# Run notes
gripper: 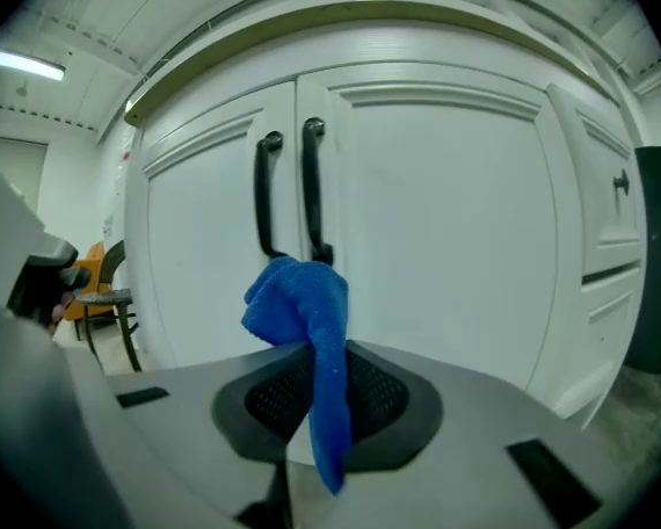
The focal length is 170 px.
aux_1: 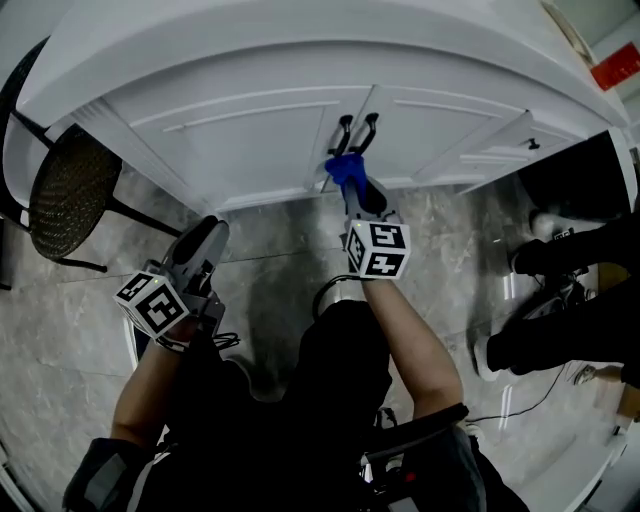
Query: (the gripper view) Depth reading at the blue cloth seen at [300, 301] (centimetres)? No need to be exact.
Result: About 10 centimetres
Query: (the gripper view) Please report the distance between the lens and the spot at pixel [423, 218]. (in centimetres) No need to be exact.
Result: About 12 centimetres
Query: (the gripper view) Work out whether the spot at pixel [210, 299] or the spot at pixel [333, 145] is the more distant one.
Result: The spot at pixel [210, 299]
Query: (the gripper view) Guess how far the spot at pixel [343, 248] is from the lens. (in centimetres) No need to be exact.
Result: About 13 centimetres
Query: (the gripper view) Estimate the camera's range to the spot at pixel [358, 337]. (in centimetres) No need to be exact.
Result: About 14 centimetres
